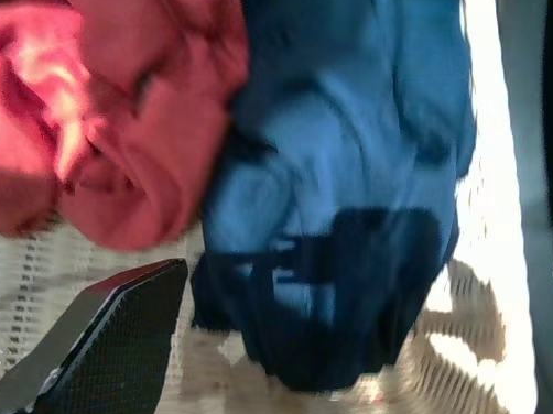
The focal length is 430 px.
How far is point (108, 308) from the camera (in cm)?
7.5
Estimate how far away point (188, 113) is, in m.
0.200
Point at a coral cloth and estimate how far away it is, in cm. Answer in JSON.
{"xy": [329, 213], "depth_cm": 19.4}
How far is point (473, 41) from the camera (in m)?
0.237
